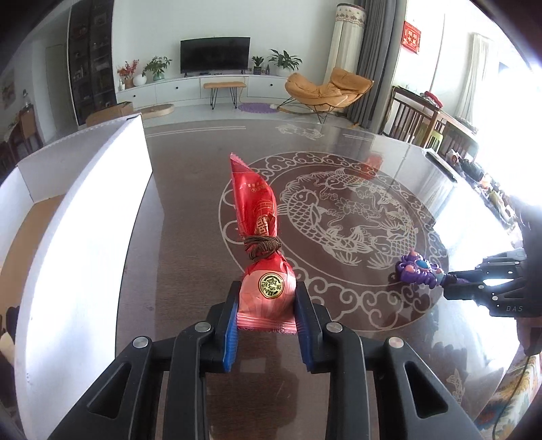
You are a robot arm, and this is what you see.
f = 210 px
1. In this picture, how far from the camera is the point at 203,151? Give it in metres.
0.328 metres
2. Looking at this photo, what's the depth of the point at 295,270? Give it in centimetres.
19.2 centimetres
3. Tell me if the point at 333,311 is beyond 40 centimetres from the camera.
no
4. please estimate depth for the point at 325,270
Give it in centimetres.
19.4 centimetres
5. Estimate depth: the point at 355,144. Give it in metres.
0.429 metres
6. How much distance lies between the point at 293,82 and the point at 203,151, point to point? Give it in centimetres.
200.9 centimetres
